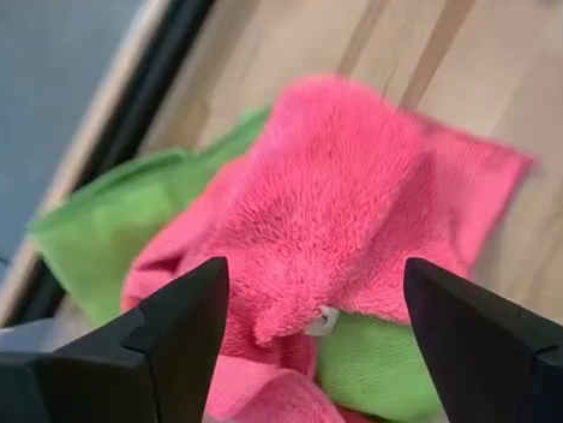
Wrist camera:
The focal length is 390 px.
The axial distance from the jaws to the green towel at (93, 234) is 9cm.
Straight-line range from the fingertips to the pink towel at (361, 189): 7cm.
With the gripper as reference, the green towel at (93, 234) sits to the left.
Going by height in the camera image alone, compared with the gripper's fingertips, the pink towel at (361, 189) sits higher.
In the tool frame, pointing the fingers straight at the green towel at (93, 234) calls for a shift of 11cm left and 3cm down.
